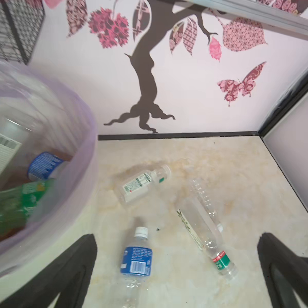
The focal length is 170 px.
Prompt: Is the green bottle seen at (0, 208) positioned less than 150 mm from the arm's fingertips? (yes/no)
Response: No

